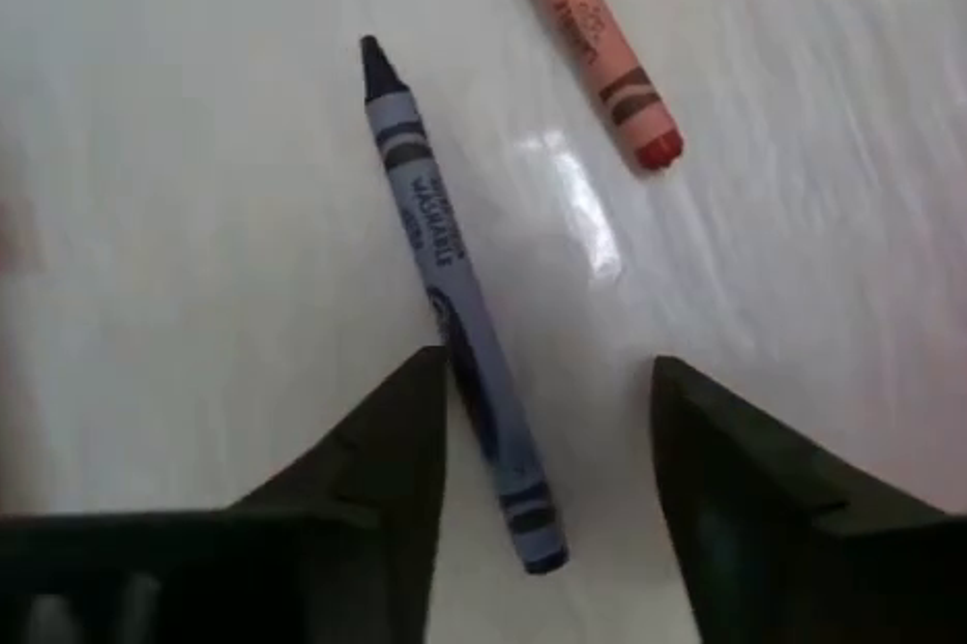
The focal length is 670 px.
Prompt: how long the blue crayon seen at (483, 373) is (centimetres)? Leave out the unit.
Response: 10.0

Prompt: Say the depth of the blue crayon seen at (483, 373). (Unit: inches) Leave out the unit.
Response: 4.5

